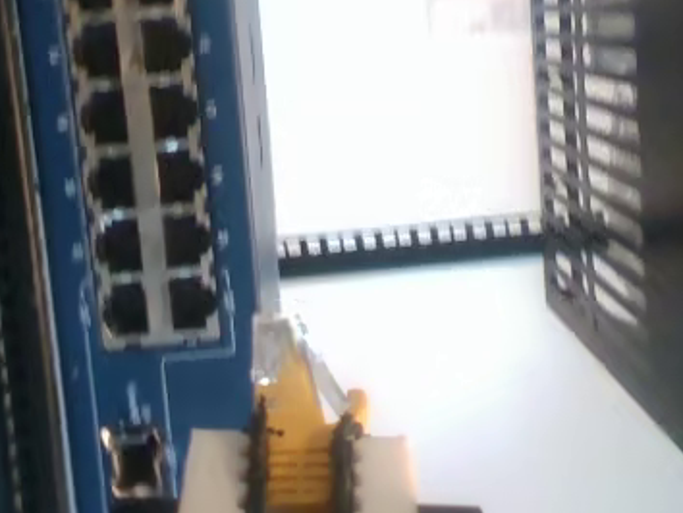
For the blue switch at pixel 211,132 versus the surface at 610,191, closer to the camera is the blue switch at pixel 211,132.
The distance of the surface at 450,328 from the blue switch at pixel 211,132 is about 31.5 in.
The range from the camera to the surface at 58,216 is 9.9 in.
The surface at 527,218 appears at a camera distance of 41.9 in.
